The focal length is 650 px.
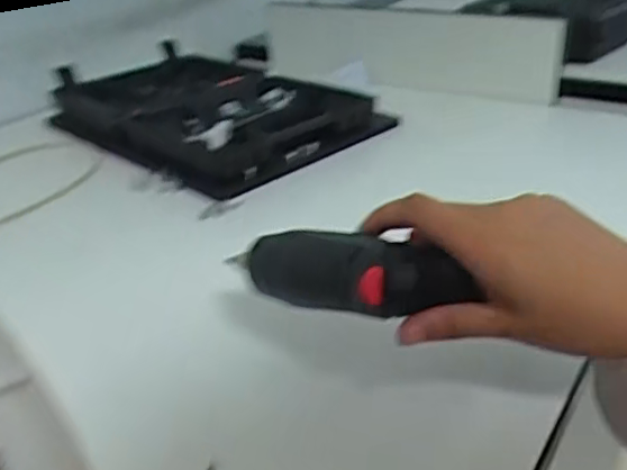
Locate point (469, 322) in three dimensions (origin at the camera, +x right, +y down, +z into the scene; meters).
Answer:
(0.073, 0.041, 0.301)

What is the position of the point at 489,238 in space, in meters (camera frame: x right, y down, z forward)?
(0.081, 0.002, 0.298)

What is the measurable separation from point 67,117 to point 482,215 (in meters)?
0.581

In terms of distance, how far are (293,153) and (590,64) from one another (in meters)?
0.473

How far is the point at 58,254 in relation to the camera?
0.567m

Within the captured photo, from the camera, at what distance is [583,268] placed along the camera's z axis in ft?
0.947

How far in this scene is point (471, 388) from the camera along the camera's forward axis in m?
0.343

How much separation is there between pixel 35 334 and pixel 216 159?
0.741 feet

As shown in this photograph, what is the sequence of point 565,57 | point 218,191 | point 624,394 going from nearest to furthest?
point 624,394, point 218,191, point 565,57

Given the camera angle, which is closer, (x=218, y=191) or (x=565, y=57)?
(x=218, y=191)

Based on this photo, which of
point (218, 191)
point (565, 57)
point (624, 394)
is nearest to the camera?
point (624, 394)

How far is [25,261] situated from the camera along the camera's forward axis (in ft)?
1.866

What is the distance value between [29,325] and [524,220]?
457mm

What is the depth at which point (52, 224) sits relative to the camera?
56.5 centimetres

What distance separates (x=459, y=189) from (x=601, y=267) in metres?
0.767

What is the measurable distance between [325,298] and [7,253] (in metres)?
0.361

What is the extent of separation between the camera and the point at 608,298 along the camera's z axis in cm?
28.6

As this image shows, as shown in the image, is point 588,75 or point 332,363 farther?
point 588,75

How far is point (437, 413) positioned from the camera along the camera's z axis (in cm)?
33.7

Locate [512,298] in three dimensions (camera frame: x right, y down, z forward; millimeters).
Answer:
(91, 29, 296)

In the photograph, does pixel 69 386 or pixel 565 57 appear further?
pixel 565 57

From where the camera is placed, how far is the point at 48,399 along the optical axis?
256 millimetres

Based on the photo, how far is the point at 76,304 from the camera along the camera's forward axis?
0.576 meters
